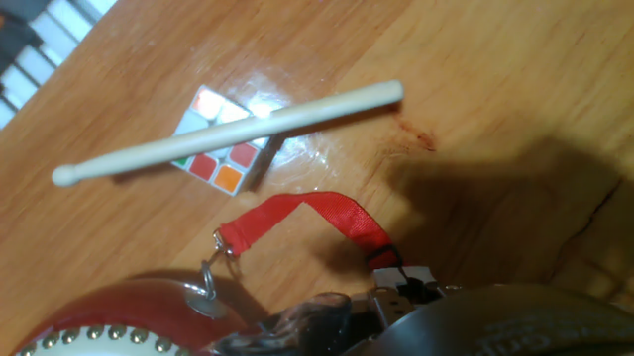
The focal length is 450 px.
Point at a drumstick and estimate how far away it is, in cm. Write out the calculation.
Location: (225, 134)
Endpoints: (52, 179), (402, 89)
Span in the image = √((402 − 52)² + (179 − 89)²) = 361 px
True span ≈ 22.5 cm
Depth = focal length × true span / span in the image = 450 × 22.5 / 361 = 28.0 cm
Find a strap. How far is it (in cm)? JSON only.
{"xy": [335, 207], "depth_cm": 33.6}
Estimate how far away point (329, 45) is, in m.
0.34
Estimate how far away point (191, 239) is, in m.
0.35
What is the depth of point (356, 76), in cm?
34.6
